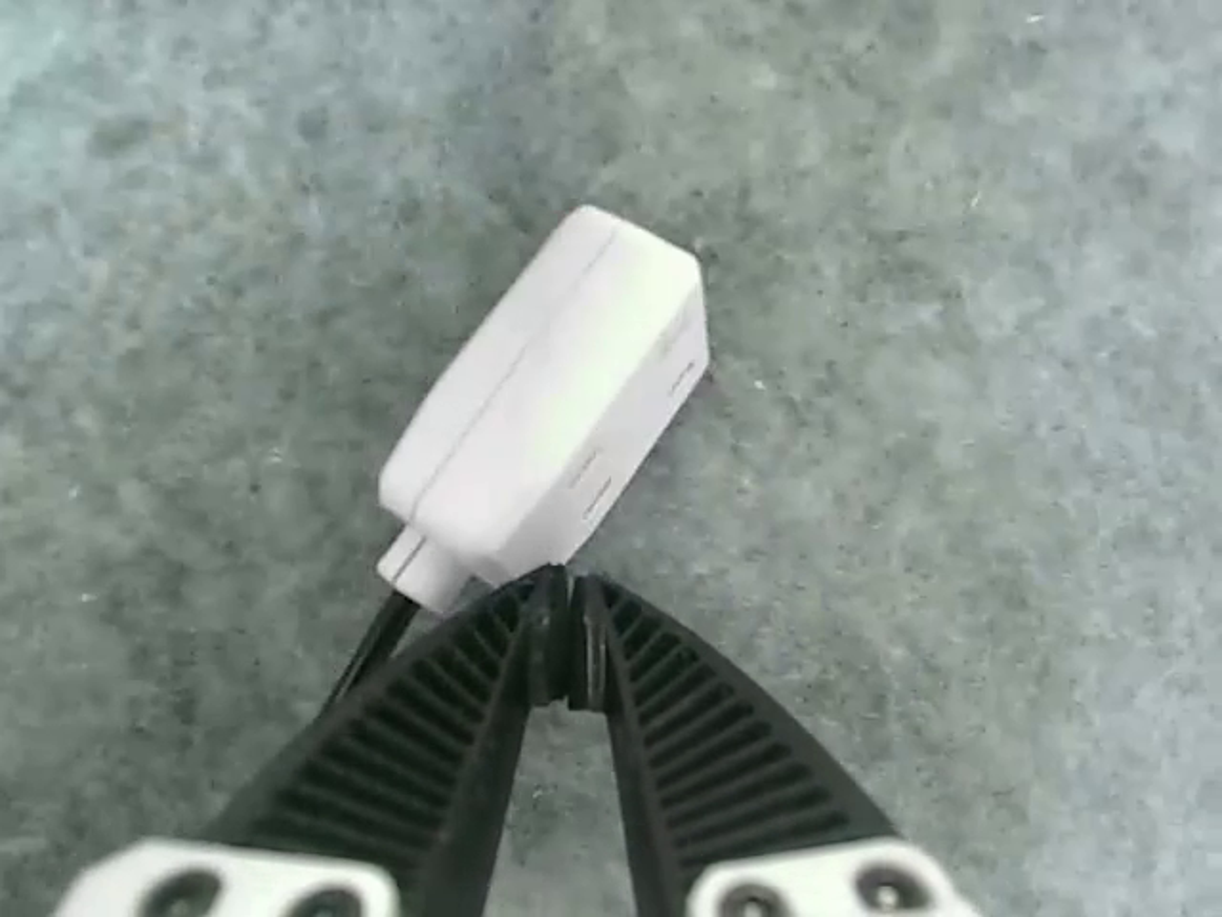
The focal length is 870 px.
What's the biggest dimension of the white outlet block at (545,402)? (in m) 0.064 meters
Camera distance of the white outlet block at (545,402)? (in m) 0.121 meters
